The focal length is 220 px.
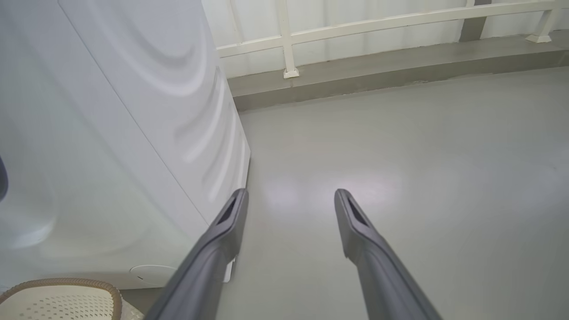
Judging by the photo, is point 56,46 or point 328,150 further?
point 328,150

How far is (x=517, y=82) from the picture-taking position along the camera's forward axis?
743mm

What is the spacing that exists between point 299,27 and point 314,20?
6.7 centimetres

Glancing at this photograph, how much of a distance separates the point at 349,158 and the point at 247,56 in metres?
0.69

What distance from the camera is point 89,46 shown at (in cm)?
18.4

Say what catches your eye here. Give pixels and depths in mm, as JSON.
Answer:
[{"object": "basket", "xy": [62, 284], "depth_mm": 351}, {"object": "white railing", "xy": [355, 27], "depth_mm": 873}]

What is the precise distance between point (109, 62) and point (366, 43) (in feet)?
3.57

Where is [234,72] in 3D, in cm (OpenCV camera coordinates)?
(-23.2, -41.6, 103.5)

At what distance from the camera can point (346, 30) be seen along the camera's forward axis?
2.883 feet

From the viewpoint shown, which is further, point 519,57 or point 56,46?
point 519,57

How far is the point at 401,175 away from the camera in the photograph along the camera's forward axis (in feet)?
1.82

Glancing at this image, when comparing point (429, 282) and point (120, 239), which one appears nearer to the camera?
point (120, 239)

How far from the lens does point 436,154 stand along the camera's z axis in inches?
22.94

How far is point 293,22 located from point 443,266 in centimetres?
97.3

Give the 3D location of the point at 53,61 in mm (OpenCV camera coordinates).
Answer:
(-171, -73, 153)

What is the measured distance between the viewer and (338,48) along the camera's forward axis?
40.64 inches

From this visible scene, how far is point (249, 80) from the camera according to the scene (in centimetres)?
103.2

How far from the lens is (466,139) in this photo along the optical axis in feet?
1.96
